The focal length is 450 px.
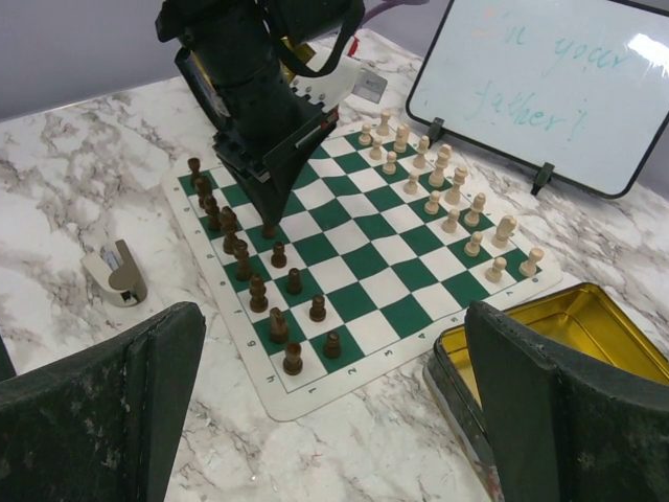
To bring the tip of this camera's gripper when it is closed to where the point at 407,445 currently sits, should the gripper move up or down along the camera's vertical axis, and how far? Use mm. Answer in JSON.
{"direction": "down", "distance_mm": 129}

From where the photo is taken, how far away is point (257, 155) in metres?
0.371

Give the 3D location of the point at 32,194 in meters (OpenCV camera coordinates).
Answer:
(-0.327, -0.062, 0.498)

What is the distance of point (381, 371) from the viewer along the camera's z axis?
1.257 feet

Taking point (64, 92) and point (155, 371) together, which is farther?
point (64, 92)

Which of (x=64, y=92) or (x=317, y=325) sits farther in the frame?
(x=64, y=92)

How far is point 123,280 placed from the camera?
0.398 m

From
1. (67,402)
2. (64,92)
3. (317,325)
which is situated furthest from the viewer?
(64,92)

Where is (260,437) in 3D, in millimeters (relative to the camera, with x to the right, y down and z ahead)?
(-55, 141, 342)

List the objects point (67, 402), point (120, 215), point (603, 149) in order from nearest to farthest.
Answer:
point (67, 402), point (120, 215), point (603, 149)

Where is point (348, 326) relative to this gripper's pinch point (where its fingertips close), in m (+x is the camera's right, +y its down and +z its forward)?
(0.014, 0.049, 0.262)

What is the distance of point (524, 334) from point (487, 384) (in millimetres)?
24

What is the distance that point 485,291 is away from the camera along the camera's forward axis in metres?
0.450

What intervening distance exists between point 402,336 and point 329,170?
0.239 m

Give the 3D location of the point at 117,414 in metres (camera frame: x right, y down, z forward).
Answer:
(-0.045, 0.034, 0.096)

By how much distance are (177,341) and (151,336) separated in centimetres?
1.6

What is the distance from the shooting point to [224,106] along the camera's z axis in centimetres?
34.8

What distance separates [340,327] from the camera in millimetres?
410

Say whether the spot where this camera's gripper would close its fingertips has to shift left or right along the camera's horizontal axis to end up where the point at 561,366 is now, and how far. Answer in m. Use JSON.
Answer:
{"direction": "right", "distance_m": 0.045}

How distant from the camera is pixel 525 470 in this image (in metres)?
0.098

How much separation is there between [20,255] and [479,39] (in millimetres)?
575

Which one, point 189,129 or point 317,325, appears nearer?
point 317,325

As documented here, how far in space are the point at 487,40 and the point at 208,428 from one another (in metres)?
0.545

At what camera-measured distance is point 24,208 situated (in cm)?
48.3

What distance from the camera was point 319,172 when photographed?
551mm

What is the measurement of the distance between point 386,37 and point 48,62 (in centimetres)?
55.6

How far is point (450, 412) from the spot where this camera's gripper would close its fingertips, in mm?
246
